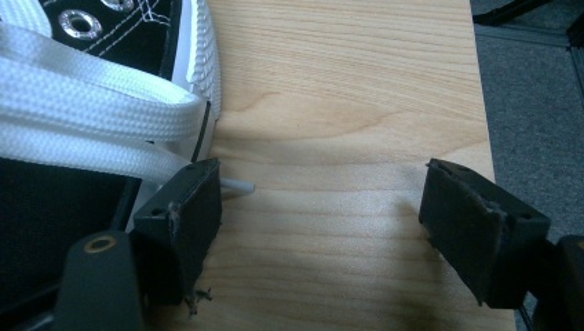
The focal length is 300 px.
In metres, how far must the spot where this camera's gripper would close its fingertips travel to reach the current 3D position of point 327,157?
0.012

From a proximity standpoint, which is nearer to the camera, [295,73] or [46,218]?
[46,218]

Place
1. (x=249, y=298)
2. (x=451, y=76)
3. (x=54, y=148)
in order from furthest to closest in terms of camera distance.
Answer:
(x=451, y=76), (x=249, y=298), (x=54, y=148)

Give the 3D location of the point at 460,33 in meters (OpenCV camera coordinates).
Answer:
(0.086, -0.067, 0.151)

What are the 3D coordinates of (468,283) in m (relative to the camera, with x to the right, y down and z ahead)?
(0.043, 0.029, 0.072)

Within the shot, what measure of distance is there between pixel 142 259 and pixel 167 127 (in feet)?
0.102

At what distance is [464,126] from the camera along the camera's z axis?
0.125 metres

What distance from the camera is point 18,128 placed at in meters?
0.059

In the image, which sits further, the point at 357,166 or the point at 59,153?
the point at 357,166

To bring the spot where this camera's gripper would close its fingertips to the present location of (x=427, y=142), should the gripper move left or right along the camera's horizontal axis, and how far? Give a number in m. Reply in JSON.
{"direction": "right", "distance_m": 0.046}

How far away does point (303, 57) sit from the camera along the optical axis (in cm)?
14.4

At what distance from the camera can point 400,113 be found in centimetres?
12.7

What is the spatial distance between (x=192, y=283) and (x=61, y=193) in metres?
0.038

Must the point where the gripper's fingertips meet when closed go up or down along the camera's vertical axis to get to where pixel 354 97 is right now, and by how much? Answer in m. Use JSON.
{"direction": "up", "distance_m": 0.036}

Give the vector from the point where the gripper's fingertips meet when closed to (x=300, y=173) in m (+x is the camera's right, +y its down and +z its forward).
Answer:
(-0.005, -0.003, 0.003)

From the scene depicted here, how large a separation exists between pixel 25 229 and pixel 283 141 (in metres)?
0.082

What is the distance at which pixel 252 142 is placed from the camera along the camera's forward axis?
0.121 m

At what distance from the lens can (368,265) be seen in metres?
0.099

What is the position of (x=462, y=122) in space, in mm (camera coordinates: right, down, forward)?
(72, -18, 126)

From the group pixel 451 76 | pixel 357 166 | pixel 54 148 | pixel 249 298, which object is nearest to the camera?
pixel 54 148

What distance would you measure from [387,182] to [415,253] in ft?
0.087

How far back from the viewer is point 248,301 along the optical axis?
0.309ft

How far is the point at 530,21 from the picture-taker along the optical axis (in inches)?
42.03

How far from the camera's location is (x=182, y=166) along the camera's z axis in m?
0.081

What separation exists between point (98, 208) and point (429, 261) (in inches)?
3.93

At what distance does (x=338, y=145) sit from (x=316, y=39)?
6.3cm

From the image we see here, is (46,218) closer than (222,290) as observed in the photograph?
Yes
